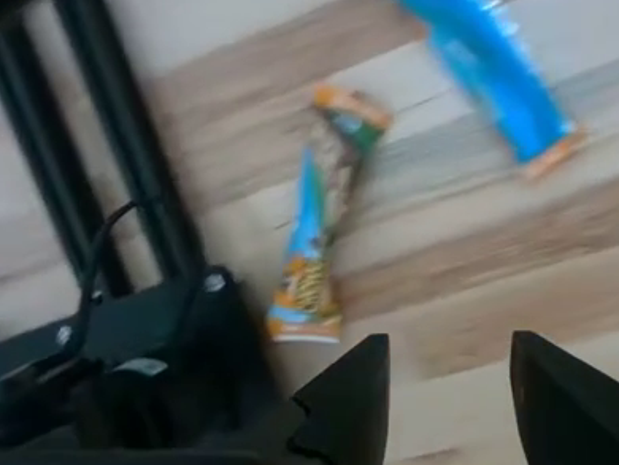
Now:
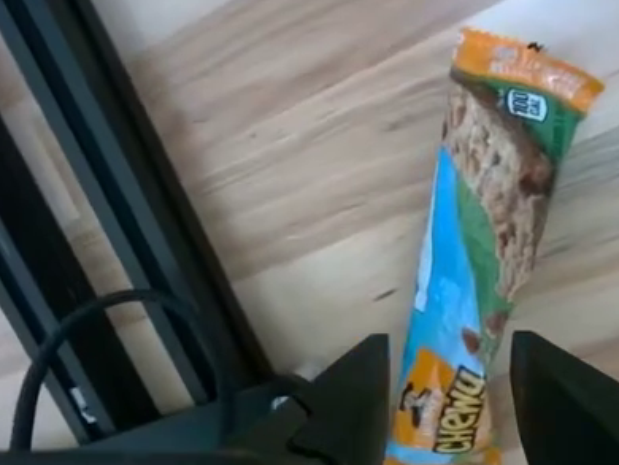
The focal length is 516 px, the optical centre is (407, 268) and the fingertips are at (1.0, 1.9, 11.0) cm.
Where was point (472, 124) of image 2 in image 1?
[320, 131]
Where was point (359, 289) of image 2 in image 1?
[266, 222]
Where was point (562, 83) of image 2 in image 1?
[370, 113]
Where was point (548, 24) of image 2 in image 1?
[368, 82]
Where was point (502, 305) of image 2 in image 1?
[331, 224]
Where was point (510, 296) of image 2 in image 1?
[335, 219]
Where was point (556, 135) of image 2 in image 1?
[367, 140]
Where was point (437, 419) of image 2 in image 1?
[296, 288]
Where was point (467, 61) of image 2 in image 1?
[320, 99]
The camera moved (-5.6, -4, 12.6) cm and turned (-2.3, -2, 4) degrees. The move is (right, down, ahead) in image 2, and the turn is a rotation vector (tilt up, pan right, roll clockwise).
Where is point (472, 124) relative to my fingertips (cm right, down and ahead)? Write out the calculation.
In image 1: (320, 131)
Lens distortion: small
With the camera's turn undone = (320, 131) rotated by (2.3, 2, -4) degrees = (327, 115)
Shift in x = 327 − 472 = -145 px
Pixels from centre = 327 − 407 = -80 px
Depth = (focal length × move right − pixels from centre × move ahead) / shift = (516 × (-5.6) − (-80) × 12.6) / (-145) = (-2889.6 − (-1008)) / (-145) = -1881.6 / (-145) = 13.0 cm
Right of the camera = (x − centre x) × depth / focal length = (472 − 407) × 13.0 / 516 = 1.6 cm
Down from the camera = (y − centre y) × depth / focal length = (124 − 268) × 13.0 / 516 = -3.6 cm
Offset = (right, down, depth) − fingertips = (1.6, -3.6, 13.0) − (1.0, 1.9, 11.0) = (0.6, -5.5, 2.0) cm
Is that point where the fingertips would close? no
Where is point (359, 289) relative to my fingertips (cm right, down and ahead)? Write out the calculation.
In image 1: (266, 222)
Lens distortion: small
With the camera's turn undone = (266, 222) rotated by (2.3, 2, -4) degrees = (281, 211)
Shift in x = 281 − 359 = -78 px
Pixels from centre = 281 − 407 = -126 px
Depth = (focal length × move right − pixels from centre × move ahead) / shift = (516 × (-5.6) − (-126) × 12.6) / (-78) = (-2889.6 − (-1587.6)) / (-78) = -1302 / (-78) = 16.7 cm
Right of the camera = (x − centre x) × depth / focal length = (359 − 407) × 16.7 / 516 = -1.6 cm
Down from the camera = (y − centre y) × depth / focal length = (289 − 268) × 16.7 / 516 = 0.7 cm
Offset = (right, down, depth) − fingertips = (-1.6, 0.7, 16.7) − (1.0, 1.9, 11.0) = (-2.6, -1.2, 5.7) cm
Is that point where the fingertips would close? no
